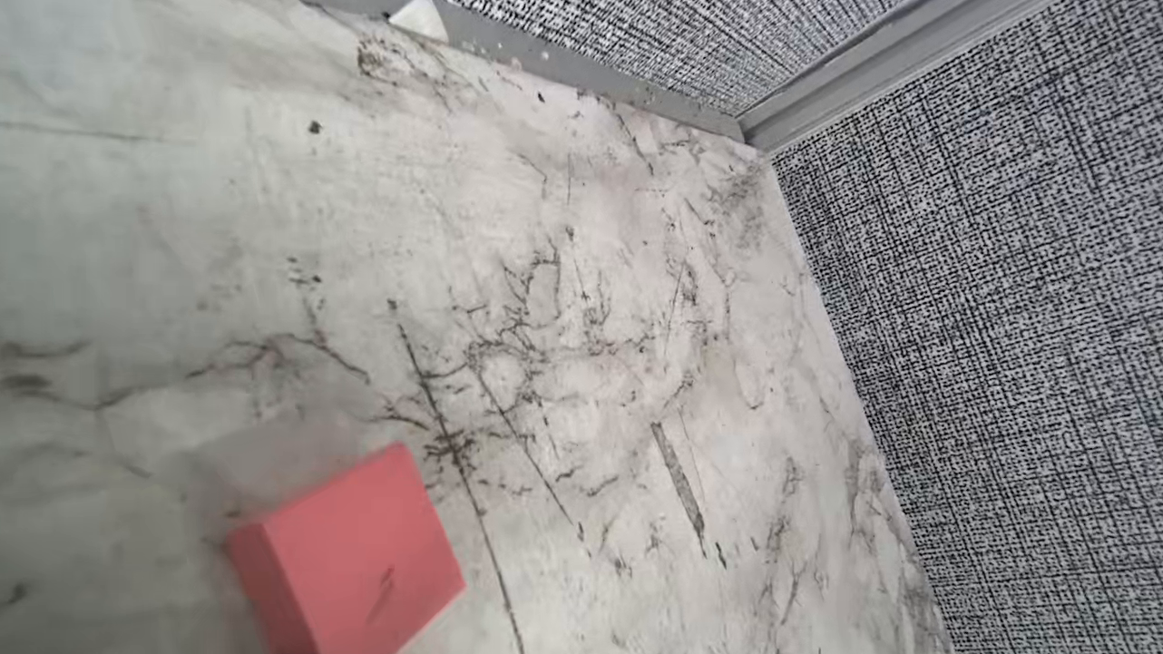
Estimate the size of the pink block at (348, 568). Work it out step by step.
Actual span ~ 2.8 cm
Edges: (308, 492), (394, 652)
Apparent span = sqrt((394 - 308)**2 + (652 - 492)**2) = 182 px
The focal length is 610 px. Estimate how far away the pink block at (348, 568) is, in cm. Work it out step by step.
Distance = focal length * actual span / apparent span = 610 * 2.8 / 182 = 9.4 cm
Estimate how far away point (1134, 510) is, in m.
0.412
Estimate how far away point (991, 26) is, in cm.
41.1
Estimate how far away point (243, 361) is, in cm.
11.1
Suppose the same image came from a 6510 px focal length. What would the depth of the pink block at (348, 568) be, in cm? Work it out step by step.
Distance = focal length * actual span / apparent span = 6510 * 2.8 / 182 = 100.2 cm
